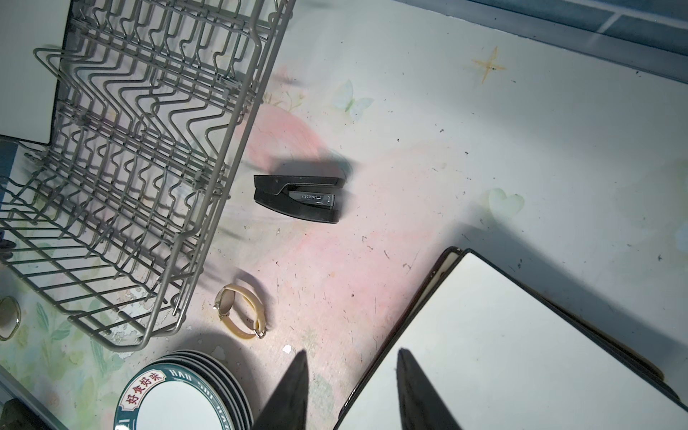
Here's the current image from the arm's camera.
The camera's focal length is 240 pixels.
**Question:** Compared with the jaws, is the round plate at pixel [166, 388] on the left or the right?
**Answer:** The side of the gripper that the round plate at pixel [166, 388] is on is the left.

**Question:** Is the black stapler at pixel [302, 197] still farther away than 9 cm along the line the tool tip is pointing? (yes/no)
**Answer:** yes

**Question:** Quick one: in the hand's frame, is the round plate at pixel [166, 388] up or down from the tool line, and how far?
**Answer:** The up/down move of the end effector in its own frame that lines it up with the round plate at pixel [166, 388] is 21.9 cm down.

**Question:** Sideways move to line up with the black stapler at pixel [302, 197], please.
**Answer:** Lining my fingers up with the black stapler at pixel [302, 197] takes a sideways move of 5.2 cm left.

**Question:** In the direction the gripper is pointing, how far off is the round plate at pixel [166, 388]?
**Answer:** The fingertips would come level with the round plate at pixel [166, 388] after a forward move of 11.8 cm.

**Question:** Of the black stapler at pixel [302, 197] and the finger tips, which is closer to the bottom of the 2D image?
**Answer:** The finger tips are nearer the bottom of the 2D image than the black stapler at pixel [302, 197].

